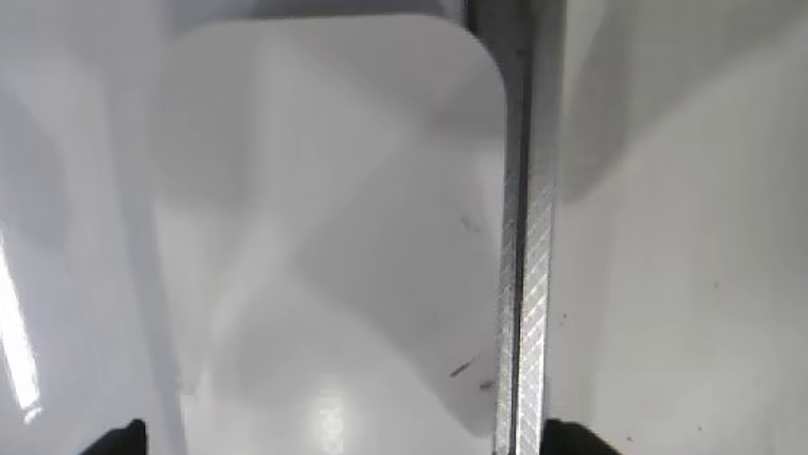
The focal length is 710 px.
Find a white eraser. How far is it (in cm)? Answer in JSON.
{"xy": [334, 320], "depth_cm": 12.8}
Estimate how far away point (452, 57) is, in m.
0.115
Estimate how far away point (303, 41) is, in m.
0.116
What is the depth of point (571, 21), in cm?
14.0
